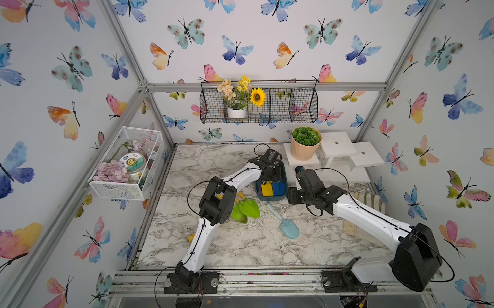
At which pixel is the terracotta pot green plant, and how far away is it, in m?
(306, 140), 0.852 m
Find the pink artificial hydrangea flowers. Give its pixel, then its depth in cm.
(113, 171), 60.9 cm
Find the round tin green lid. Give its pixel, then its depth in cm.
(135, 163), 66.4 cm
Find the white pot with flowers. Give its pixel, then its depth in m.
(240, 94), 0.874 m
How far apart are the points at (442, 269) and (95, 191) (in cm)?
123.0
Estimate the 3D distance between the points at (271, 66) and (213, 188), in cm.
64.4
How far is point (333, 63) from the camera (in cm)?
89.3
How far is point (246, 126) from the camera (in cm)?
118.9
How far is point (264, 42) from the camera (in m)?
0.825
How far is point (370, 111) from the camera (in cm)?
107.0
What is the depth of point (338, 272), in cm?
77.0
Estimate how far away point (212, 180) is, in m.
0.613
